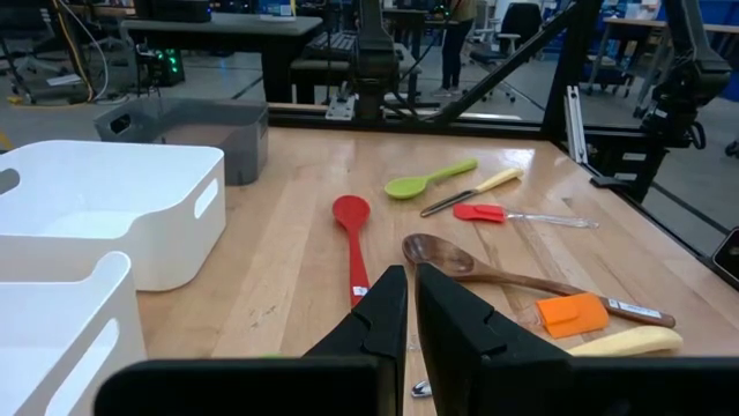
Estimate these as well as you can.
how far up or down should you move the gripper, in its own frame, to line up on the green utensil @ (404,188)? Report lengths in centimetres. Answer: down: 8.2
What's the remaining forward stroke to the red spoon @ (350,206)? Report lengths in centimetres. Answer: 31.2
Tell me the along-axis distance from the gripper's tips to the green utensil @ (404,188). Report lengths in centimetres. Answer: 36.7
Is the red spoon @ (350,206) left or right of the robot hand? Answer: left
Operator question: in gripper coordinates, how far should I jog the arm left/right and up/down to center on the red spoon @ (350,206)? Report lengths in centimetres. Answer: left: 3.7; down: 8.6
